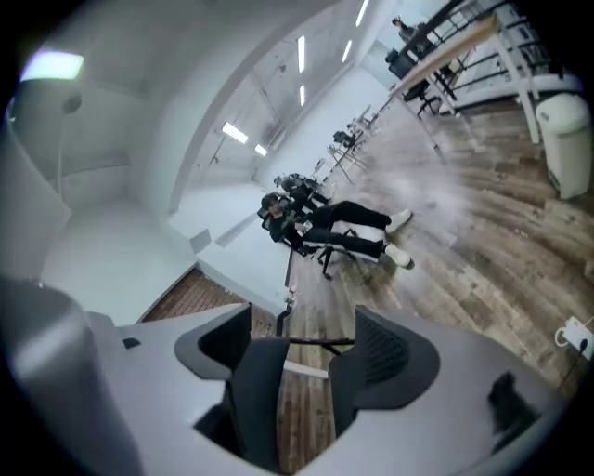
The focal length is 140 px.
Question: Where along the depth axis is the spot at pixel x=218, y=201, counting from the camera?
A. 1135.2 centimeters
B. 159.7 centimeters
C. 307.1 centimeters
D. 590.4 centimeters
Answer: C

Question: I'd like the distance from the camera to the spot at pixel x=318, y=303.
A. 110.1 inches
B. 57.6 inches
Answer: B

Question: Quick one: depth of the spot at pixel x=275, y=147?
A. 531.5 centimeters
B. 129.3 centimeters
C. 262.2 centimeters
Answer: A

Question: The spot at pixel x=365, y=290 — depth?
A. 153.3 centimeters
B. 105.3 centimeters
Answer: B

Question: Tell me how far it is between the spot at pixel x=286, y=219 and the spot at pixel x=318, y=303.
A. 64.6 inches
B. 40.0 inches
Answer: B

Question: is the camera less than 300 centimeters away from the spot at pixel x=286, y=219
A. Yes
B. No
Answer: A

